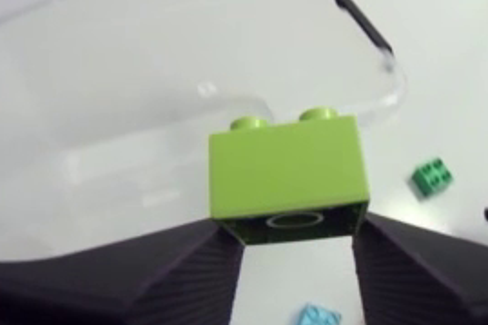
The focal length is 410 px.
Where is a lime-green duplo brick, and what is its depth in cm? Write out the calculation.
Position in the image: (285, 171)
Edges: (210, 185), (363, 168)
Size in the image = √((363 − 210)² + (185 − 168)²) = 154 px
True size ≈ 3.5 cm
Depth = focal length × true size / size in the image = 410 × 3.5 / 154 = 9.3 cm
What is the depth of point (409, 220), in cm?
38.9
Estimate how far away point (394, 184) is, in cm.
41.3
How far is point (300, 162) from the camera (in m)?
0.092
